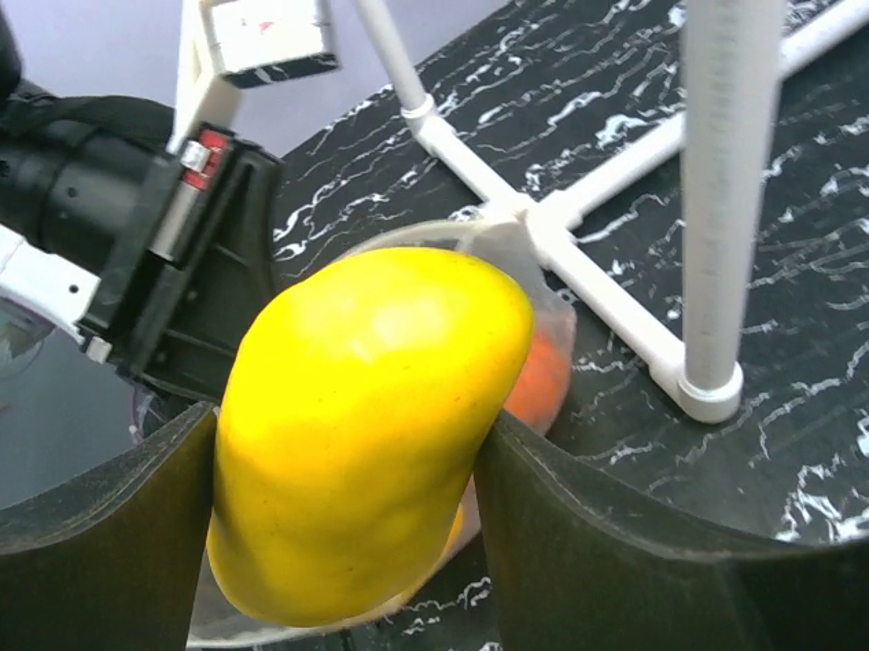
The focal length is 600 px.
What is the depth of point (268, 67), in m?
0.206
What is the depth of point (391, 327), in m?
0.108
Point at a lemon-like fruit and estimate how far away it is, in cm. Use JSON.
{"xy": [383, 356], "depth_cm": 10.7}
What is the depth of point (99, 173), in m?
0.219
